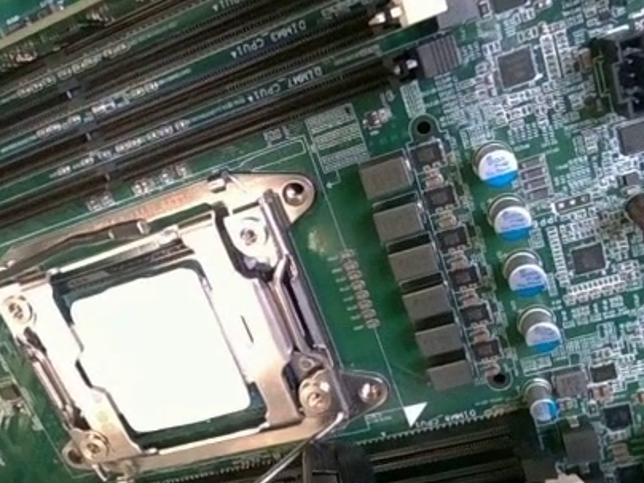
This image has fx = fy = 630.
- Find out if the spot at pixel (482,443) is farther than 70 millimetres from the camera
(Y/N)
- Y
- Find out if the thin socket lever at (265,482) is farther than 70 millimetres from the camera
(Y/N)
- Y
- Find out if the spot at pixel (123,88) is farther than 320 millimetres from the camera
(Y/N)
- N
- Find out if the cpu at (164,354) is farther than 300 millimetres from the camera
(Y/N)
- N
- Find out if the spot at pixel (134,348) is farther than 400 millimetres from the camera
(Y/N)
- N
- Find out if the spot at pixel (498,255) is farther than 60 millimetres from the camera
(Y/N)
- Y
